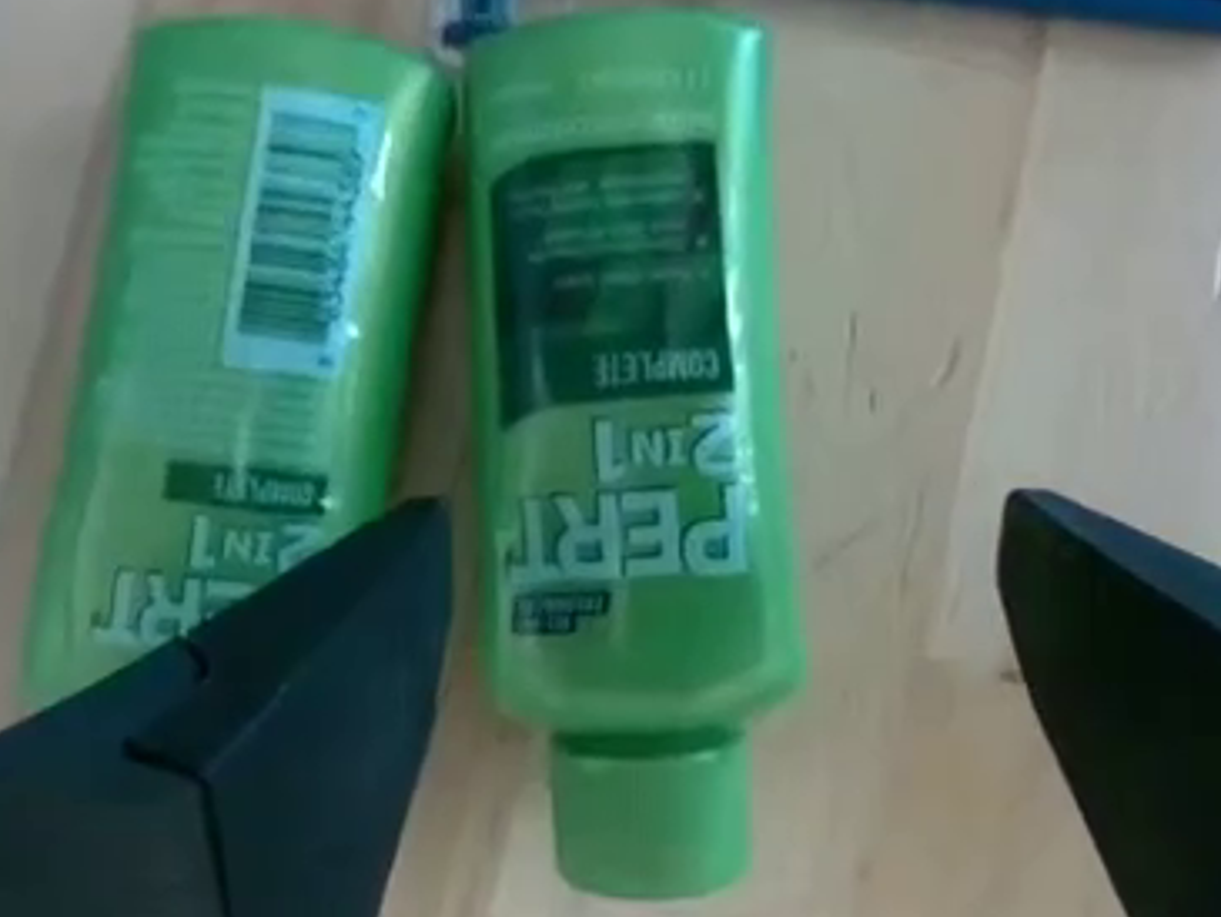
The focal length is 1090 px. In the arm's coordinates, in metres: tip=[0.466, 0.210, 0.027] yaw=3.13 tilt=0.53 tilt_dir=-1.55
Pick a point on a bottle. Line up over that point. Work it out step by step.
Bottle: at (640, 630)
Where the gripper would land: (752, 561)
Error right in the image ≈ -0.012 m
Error up in the image ≈ -0.007 m
Image right, in the arm's axes = (cos(yaw), sin(yaw)) = (cos(3.13), sin(3.13)) = (-1.000, 0.012)
Image up, in the arm's axes = (-sin(yaw), cos(yaw)) = (-0.012, -1.000)
Move = error right × image right + error up × image up = -0.012 × (-1.000, 0.012) + (-0.007) × (-0.012, -1.000) = (0.012, 0.007) m
Goal = tip + move = (0.466, 0.210) + (0.012, 0.007) = (0.478, 0.217) m
Length of the move = √(0.012² + 0.007²) = 0.014 m
Lined up to begin with (within 0.02 m)? 0.014 < 0.02, so yes
